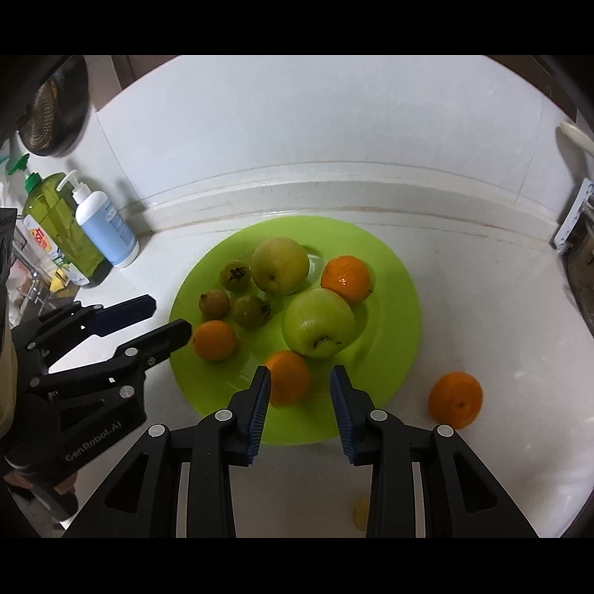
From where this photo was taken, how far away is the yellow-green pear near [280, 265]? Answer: about 17.3 centimeters
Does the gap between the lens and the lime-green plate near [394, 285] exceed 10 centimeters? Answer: yes
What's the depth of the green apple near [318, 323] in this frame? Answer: about 14.0 centimeters
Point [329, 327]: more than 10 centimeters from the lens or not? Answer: yes
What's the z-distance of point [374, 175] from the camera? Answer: about 22.8 centimeters
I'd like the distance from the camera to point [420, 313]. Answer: about 16.2 centimeters
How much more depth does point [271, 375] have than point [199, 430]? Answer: about 7.1 centimeters
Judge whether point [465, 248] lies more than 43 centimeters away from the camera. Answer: no
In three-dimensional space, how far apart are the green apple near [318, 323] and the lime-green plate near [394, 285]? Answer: about 8.5 centimeters
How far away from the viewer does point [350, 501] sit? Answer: about 11.7 centimeters
